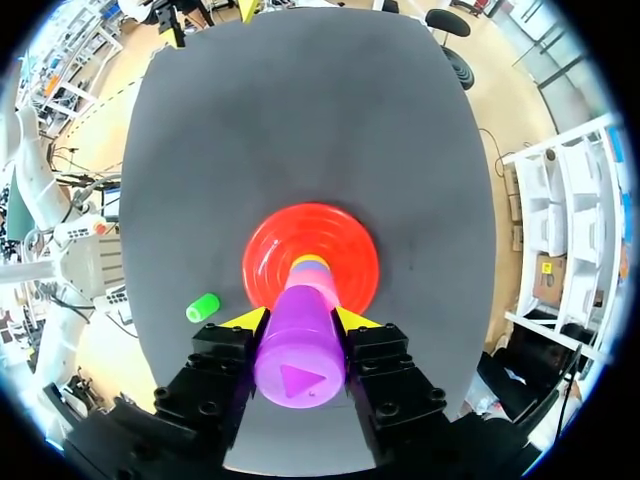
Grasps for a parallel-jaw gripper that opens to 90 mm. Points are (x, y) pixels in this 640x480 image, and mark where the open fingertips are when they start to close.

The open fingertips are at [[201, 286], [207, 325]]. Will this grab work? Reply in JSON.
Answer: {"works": true}

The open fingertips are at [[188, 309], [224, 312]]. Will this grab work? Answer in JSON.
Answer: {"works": true}

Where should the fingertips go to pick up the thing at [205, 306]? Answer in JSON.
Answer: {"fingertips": [[196, 292], [215, 321]]}

